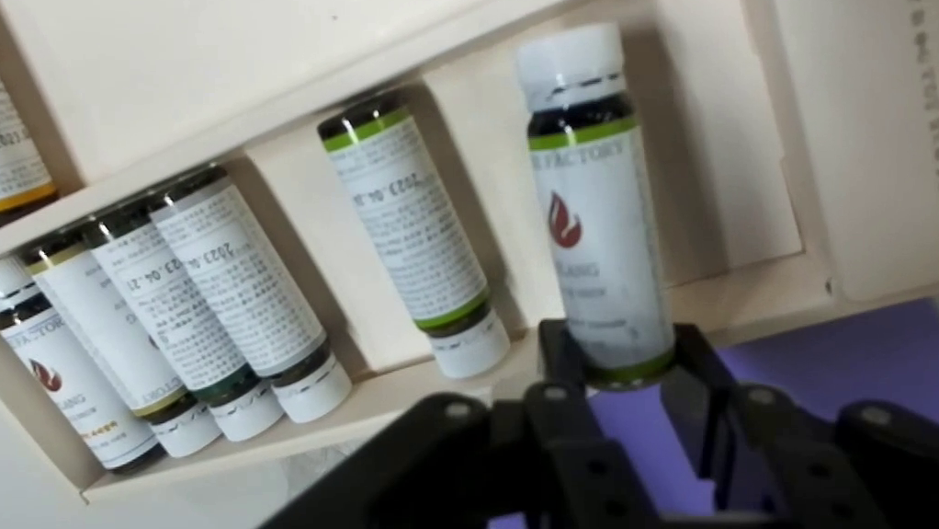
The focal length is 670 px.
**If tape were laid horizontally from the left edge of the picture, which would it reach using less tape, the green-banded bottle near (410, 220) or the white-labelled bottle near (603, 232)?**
the green-banded bottle

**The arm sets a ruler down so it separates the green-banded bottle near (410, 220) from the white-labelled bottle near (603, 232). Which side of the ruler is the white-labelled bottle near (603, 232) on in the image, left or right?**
right

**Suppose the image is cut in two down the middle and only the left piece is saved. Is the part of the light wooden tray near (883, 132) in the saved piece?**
no

